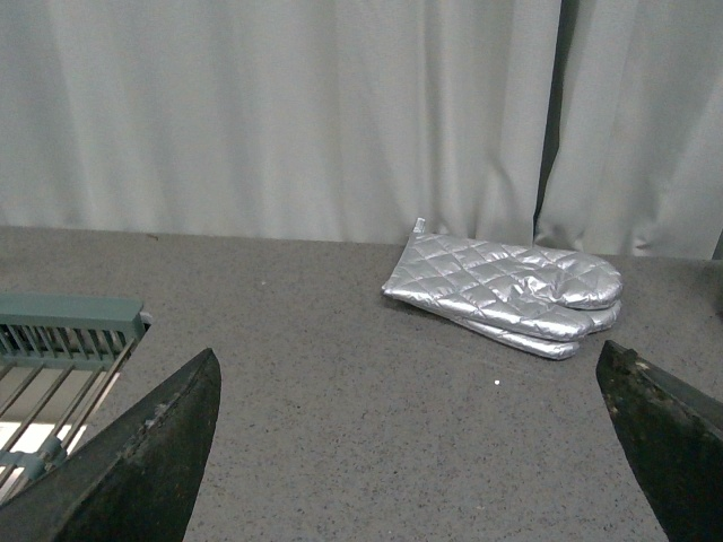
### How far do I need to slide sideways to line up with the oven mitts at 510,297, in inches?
6.0 in to the right.

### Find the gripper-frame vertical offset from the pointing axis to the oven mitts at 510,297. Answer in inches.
It's 7.8 in down.

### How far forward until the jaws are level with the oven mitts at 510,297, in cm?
It's 33.8 cm.

